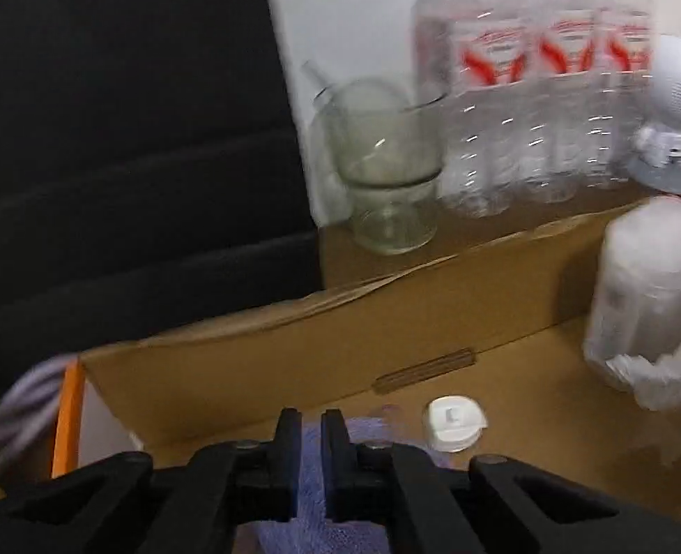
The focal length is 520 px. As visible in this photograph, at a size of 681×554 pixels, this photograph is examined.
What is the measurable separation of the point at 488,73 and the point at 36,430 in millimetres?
348

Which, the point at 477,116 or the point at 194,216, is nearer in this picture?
the point at 194,216

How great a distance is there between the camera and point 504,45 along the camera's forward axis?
30.6 cm

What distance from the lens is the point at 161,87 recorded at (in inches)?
8.68

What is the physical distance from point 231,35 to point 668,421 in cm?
28.1

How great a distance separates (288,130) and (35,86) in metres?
0.126

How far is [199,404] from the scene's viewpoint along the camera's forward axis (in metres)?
0.239

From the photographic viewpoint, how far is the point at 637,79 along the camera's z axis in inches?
13.56

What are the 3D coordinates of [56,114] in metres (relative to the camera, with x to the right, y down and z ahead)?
(-0.135, -0.079, 0.215)

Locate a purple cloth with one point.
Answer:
(315, 495)

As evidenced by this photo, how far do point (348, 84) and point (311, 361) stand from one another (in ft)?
0.679

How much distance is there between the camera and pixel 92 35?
7.83 inches

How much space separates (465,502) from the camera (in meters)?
0.088

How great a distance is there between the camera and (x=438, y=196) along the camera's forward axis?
0.388m

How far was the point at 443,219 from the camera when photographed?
0.390 metres

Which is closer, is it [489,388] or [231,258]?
[489,388]

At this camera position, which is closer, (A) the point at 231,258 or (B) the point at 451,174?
(A) the point at 231,258

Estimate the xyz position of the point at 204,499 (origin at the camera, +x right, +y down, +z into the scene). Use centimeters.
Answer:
(-2.2, 3.6, 7.7)
